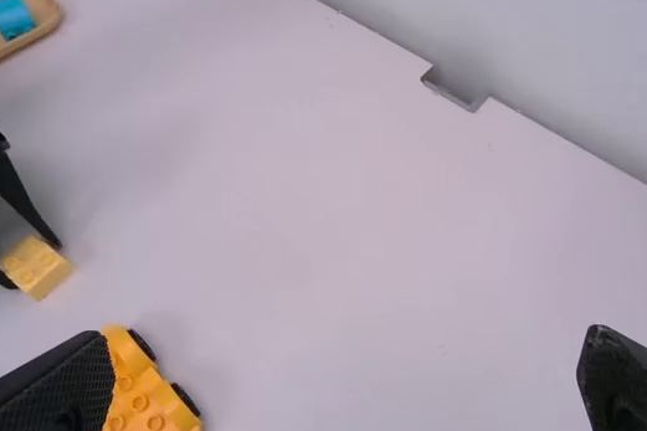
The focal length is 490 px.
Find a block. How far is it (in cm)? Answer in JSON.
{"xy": [34, 265], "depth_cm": 34.3}
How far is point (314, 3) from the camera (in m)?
0.56
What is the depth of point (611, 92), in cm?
42.4
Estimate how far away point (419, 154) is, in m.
0.44
